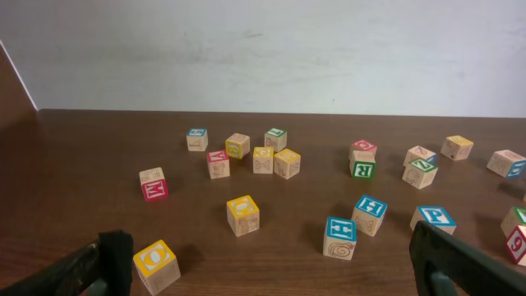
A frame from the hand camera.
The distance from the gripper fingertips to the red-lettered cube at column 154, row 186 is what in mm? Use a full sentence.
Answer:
The distance separating the red-lettered cube at column 154, row 186 from the fingertips is 298 mm.
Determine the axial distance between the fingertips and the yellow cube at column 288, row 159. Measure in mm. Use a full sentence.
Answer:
Along where the gripper points, the separation between its tips and the yellow cube at column 288, row 159 is 280 mm.
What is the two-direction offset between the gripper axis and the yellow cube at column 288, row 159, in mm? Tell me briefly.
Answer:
Shift 37 mm to the right and 117 mm down.
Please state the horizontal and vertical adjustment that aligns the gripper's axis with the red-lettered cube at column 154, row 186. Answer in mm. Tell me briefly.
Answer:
Shift 145 mm to the left and 129 mm down.
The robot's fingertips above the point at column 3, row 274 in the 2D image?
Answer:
Yes.
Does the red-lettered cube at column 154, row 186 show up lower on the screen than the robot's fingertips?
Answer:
No.
